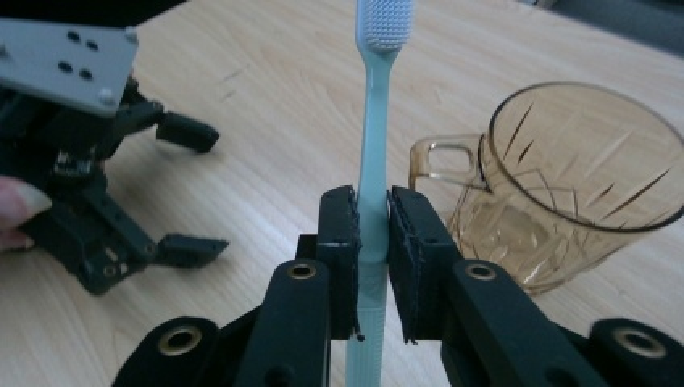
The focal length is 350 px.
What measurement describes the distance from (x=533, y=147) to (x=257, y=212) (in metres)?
0.180

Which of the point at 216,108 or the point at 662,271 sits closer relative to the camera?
the point at 662,271

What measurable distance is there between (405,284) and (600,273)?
19.6 centimetres

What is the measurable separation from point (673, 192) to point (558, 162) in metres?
0.062

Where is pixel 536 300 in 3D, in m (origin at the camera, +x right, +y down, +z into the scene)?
(0.116, 0.063, 0.206)

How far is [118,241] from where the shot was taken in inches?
7.17

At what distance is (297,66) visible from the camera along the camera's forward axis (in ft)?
1.081

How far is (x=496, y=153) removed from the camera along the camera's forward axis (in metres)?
0.140

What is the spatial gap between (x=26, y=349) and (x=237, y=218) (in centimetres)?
13.7

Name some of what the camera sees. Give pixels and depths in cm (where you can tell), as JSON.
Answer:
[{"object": "brown glass cup", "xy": [565, 186]}, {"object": "toothbrush", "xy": [371, 162], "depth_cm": 10.1}]

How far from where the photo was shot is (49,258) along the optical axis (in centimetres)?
23.0

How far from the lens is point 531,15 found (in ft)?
1.202

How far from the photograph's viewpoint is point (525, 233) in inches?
5.64

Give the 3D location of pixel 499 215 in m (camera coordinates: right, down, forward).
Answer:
(0.068, 0.009, 0.150)

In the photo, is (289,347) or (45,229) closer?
(289,347)

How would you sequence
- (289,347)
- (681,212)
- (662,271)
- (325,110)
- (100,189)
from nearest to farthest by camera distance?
(289,347) → (681,212) → (100,189) → (662,271) → (325,110)

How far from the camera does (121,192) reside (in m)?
0.260

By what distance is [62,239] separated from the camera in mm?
170
